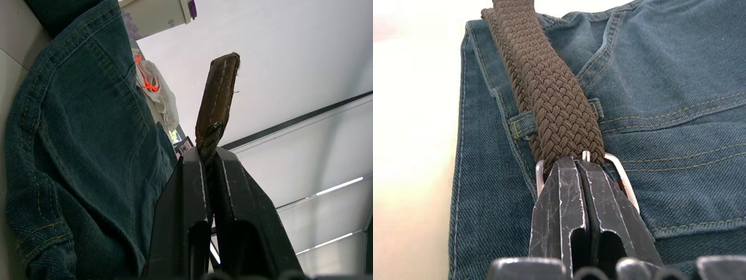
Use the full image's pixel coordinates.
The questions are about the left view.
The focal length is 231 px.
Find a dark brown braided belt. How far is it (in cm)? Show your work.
Location: (217, 93)
Opposite edges: (200, 105), (229, 111)
Apparent size = √((229 - 200)² + (111 - 105)²) = 30 px
Physical size ≈ 1.2 cm
Depth = focal length × physical size / apparent size = 231 × 1.2 / 30 = 9.2 cm
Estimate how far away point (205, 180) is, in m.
0.07
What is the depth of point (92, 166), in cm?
18.7
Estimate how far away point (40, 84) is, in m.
0.16
